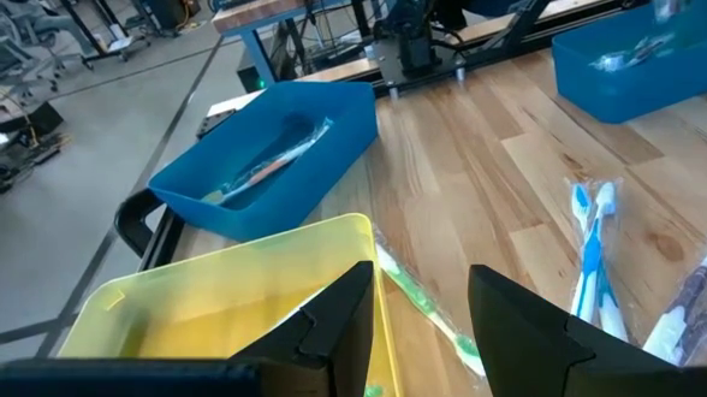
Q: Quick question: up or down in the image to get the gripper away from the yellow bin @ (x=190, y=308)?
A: up
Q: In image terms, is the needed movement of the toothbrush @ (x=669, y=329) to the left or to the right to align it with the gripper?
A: left
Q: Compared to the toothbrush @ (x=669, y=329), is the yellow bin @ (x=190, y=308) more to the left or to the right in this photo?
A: left
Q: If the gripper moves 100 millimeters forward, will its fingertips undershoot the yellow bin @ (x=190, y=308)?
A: Yes.
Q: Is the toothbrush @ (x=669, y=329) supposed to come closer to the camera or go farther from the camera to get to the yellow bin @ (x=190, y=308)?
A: farther
